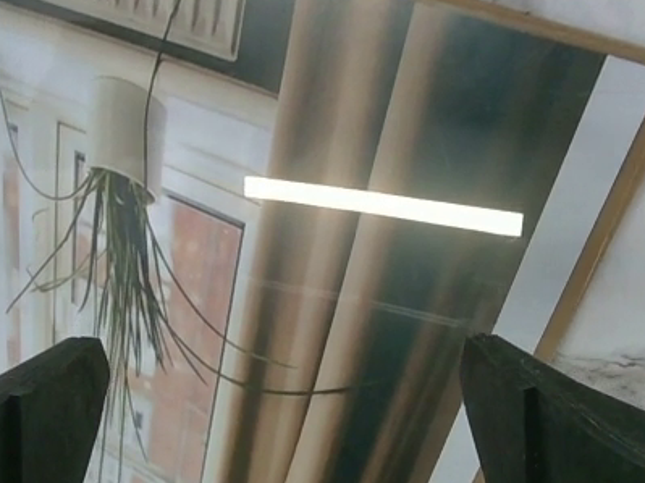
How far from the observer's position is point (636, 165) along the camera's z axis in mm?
206

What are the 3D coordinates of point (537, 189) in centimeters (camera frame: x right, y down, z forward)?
(7.4, -1.8, 22.1)

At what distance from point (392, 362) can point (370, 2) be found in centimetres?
14.3

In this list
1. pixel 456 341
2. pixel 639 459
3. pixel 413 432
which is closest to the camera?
pixel 639 459

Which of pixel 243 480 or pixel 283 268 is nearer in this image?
pixel 283 268

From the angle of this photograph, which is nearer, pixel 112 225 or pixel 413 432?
pixel 413 432

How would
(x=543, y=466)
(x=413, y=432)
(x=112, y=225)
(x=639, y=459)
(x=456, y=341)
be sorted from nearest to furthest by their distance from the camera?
(x=639, y=459)
(x=543, y=466)
(x=456, y=341)
(x=413, y=432)
(x=112, y=225)

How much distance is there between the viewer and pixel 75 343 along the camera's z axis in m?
0.13

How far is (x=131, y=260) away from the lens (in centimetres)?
32.0

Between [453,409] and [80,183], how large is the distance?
0.691 ft

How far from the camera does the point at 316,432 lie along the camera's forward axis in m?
0.30

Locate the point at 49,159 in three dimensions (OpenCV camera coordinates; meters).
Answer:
(-0.140, -0.042, 0.323)

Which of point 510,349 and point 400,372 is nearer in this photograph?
point 510,349

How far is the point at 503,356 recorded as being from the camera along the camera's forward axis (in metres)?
0.12

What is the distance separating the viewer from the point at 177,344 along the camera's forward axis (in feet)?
1.07

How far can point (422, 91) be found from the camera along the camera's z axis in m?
0.23

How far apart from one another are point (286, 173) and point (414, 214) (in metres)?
0.06

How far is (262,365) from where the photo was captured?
0.30 metres

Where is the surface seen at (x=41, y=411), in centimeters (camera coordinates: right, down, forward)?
(-5.0, 3.0, 11.0)

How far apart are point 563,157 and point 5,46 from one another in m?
0.27

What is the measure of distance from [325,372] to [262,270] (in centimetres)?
5.4

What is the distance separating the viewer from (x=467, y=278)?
243 millimetres

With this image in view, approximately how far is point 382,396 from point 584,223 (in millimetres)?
114
